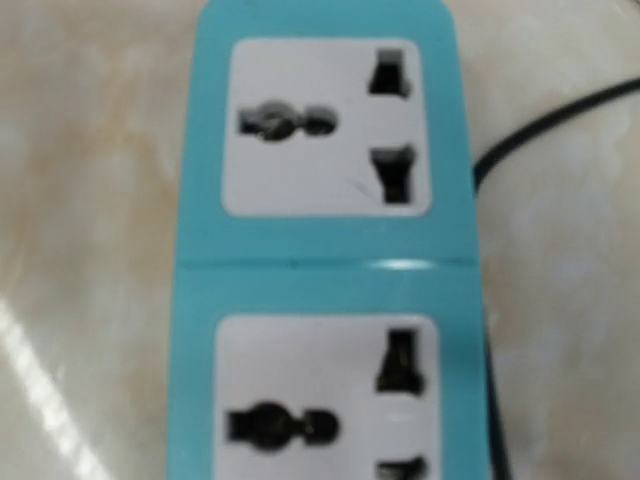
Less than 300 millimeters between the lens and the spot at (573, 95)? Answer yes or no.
yes
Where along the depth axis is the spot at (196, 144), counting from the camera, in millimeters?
84 millimeters
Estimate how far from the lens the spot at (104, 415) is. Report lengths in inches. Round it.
4 inches
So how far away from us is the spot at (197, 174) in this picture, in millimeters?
83 millimeters
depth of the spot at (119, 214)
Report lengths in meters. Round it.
0.11 meters
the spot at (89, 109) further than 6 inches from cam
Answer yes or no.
no
